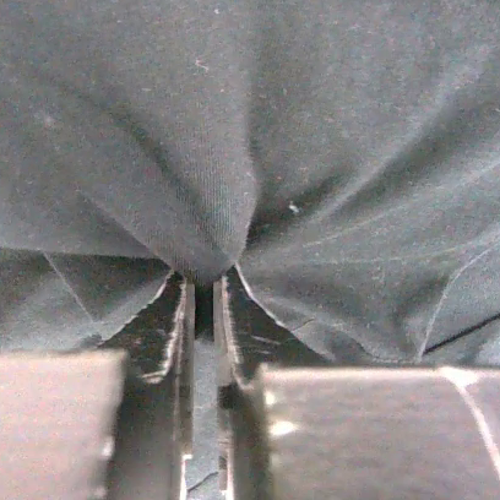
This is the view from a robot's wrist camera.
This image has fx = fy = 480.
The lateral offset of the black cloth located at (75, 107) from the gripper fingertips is 2.8cm left.
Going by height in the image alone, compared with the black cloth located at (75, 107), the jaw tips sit lower.
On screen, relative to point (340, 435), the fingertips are higher.
